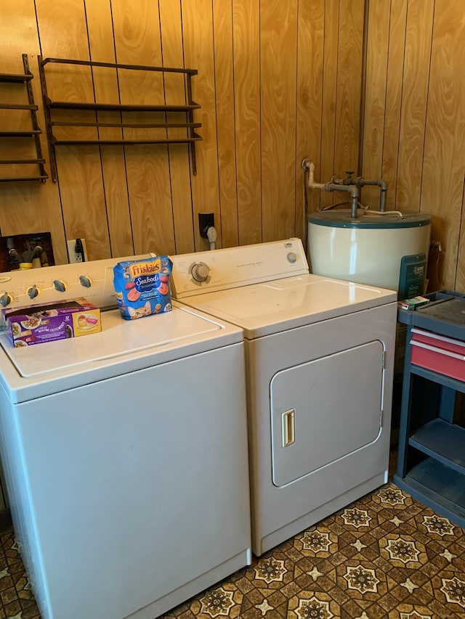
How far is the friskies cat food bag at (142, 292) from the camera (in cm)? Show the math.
Edge pixels: (142, 258), (142, 317)
Physical span ≈ 20.0 cm
Span in the image = 317 - 258 = 59 px
Focal length ≈ 480 px
Distance = focal length × physical span / span in the image = 480 × 20.0 / 59 = 162.7 cm
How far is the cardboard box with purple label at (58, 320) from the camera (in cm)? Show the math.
Edge pixels: (5, 329), (100, 315)
Physical span ≈ 29.0 cm
Span in the image = √((100 - 5)² + (329 - 315)²) = 96 px
Distance = focal length × physical span / span in the image = 480 × 29.0 / 96 = 145.0 cm
